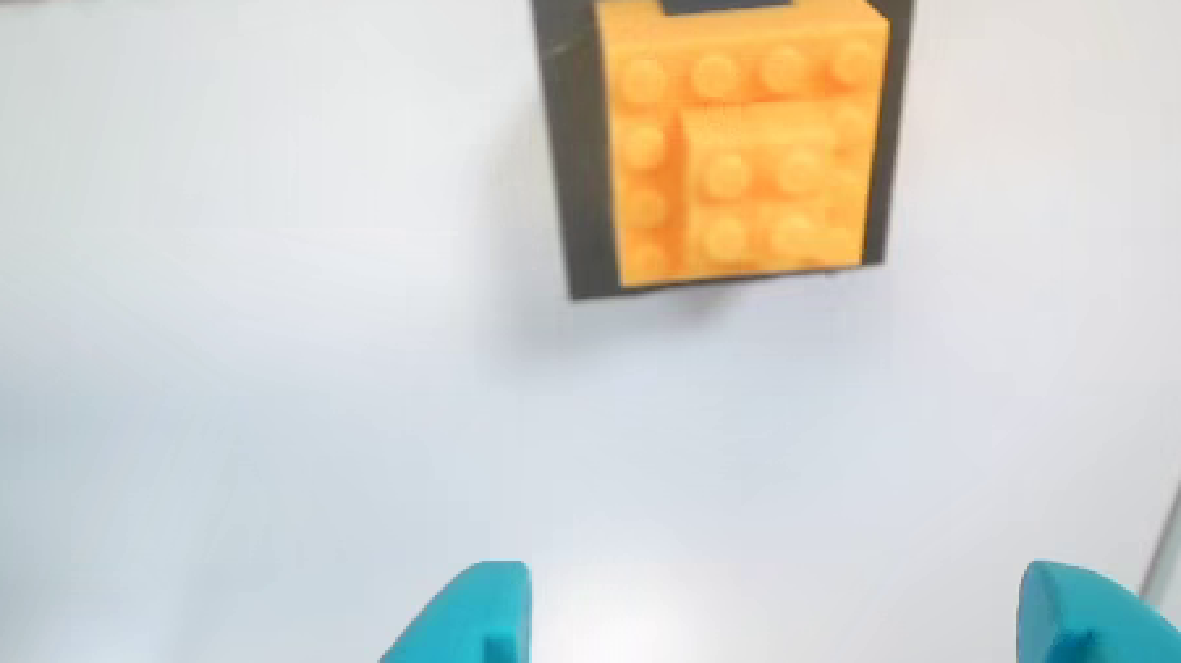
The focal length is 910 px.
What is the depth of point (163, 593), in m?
0.168
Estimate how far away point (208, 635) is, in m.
0.176
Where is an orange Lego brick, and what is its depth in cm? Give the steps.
Pixel: (744, 111)
Endpoints: (611, 143), (874, 118)
Size in pixels = √((874 - 611)² + (143 - 118)²) = 264 px
Physical size ≈ 2.9 cm
Depth = focal length × physical size / size in pixels = 910 × 2.9 / 264 = 10.0 cm
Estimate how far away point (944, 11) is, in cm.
11.5
